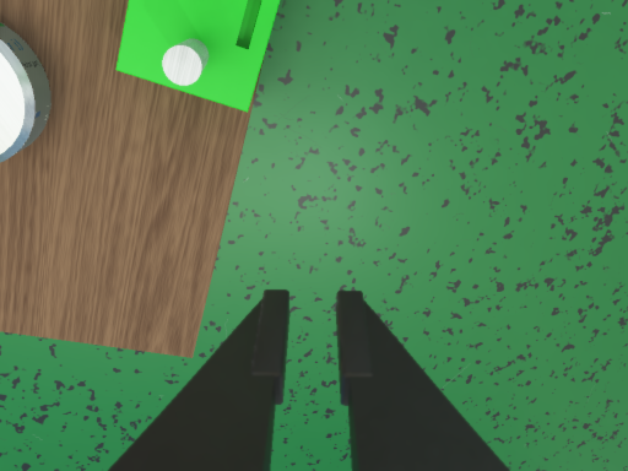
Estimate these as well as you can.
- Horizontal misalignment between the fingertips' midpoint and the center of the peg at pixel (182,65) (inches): 2.2
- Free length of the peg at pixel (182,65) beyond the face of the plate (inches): 2.4
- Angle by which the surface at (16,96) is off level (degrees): 1
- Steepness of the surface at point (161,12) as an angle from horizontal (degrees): 0
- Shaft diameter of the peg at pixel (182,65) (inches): 0.6
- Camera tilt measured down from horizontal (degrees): 64
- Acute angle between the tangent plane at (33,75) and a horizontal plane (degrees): 89
